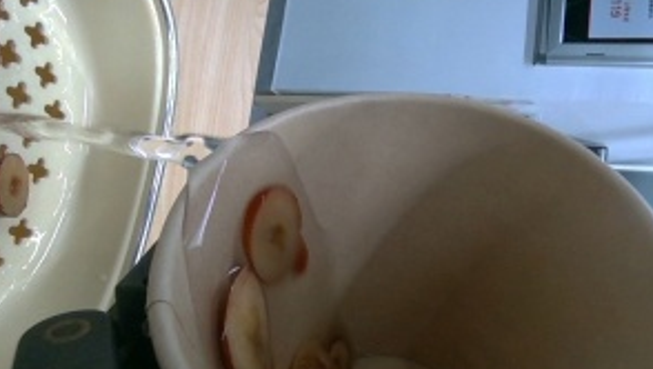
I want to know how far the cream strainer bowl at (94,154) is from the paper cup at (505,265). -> 13.0 cm.
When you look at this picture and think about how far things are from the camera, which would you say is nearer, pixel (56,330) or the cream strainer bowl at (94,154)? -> Pixel (56,330).
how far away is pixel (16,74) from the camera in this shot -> 14.0 cm.
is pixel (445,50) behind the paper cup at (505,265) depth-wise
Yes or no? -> Yes.
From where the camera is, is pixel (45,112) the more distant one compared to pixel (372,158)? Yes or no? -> Yes.
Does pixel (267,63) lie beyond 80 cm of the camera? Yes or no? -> Yes.
